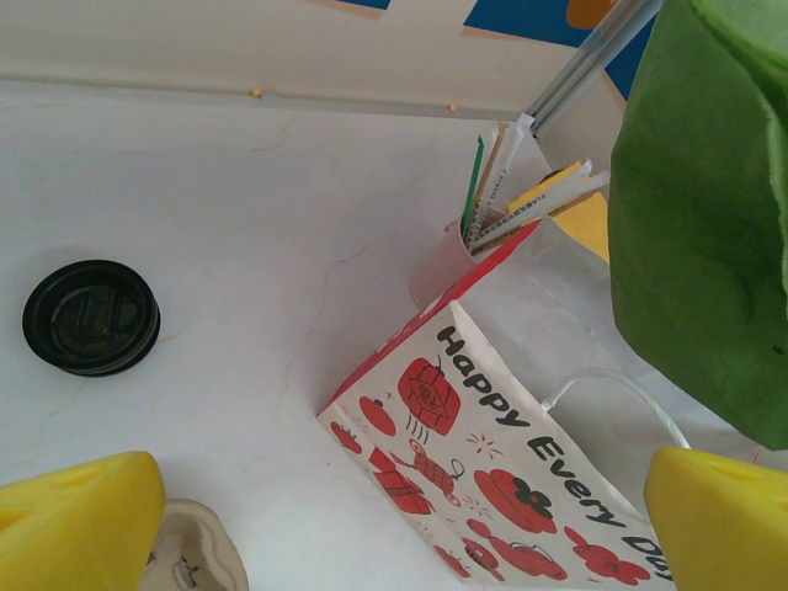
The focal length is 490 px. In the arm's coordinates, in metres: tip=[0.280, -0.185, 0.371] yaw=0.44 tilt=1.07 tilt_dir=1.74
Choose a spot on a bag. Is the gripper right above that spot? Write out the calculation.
Bag: at (698, 187)
Spot straight below the gripper: (210, 560)
Offset right in the image ≈ 0.100 m
Offset up in the image ≈ 0.095 m
Image right, in the arm's axes = (cos(yaw), sin(yaw)) = (cos(0.44), sin(0.44)) = (0.905, 0.426)
Image up, in the arm's axes = (-sin(yaw), cos(yaw)) = (-0.426, 0.905)
Move = offset right × image right + offset up × image up = 0.100 × (0.905, 0.426) + 0.095 × (-0.426, 0.905) = (0.050, 0.129) m
Goal = tip + move = (0.280, -0.185) + (0.050, 0.129) = (0.330, -0.056) m
Distance to move = √(0.050² + 0.129²) = 0.138 m
Lined up (within 0.02 m)? 0.138 ≥ 0.02, so no
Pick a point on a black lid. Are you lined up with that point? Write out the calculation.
Black lid: at (91, 320)
Spot straight below the gripper: (210, 560)
Offset right in the image ≈ -0.119 m
Offset up in the image ≈ 0.167 m
Image right, in the arm's axes = (cos(yaw), sin(yaw)) = (cos(0.44), sin(0.44)) = (0.905, 0.426)
Image up, in the arm's axes = (-sin(yaw), cos(yaw)) = (-0.426, 0.905)
Move = offset right × image right + offset up × image up = -0.119 × (0.905, 0.426) + 0.167 × (-0.426, 0.905) = (-0.179, 0.100) m
Goal = tip + move = (0.280, -0.185) + (-0.179, 0.100) = (0.101, -0.085) m
Distance to move = √((-0.179)² + 0.100²) = 0.205 m
Lined up (within 0.02 m)? 0.205 ≥ 0.02, so no
